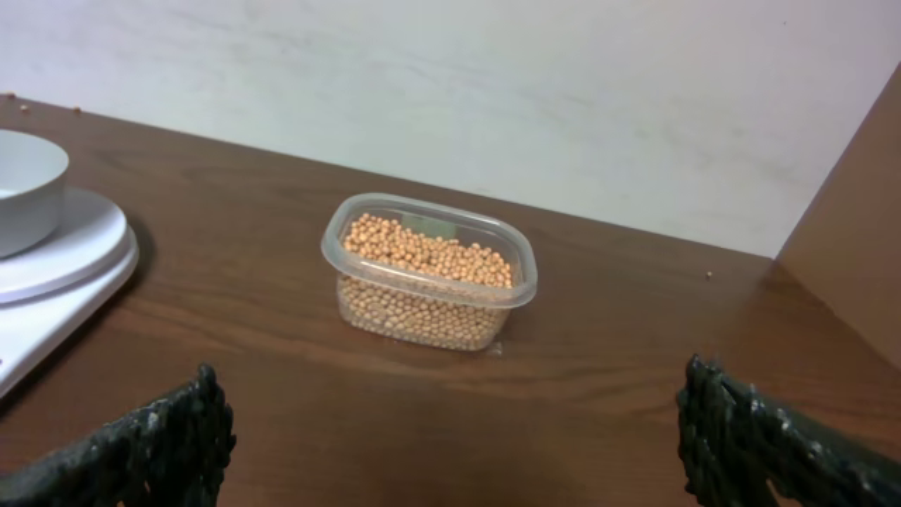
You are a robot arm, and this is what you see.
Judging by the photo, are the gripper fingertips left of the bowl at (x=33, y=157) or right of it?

Right.

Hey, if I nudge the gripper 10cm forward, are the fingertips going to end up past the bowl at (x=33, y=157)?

Nope.

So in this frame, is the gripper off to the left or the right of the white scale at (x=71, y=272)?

Right.

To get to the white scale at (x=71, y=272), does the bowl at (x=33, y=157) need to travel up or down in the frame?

Down.

